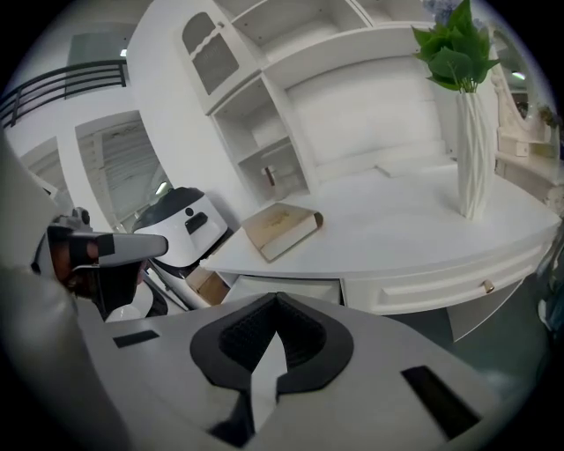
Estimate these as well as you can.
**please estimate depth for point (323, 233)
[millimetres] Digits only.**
282

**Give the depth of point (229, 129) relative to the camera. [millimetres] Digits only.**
508

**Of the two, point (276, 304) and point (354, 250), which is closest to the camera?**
point (276, 304)

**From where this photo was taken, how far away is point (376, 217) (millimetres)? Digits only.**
250

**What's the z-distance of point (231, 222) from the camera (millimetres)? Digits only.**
1109

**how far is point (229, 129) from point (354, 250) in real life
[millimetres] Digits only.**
677

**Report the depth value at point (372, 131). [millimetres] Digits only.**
463

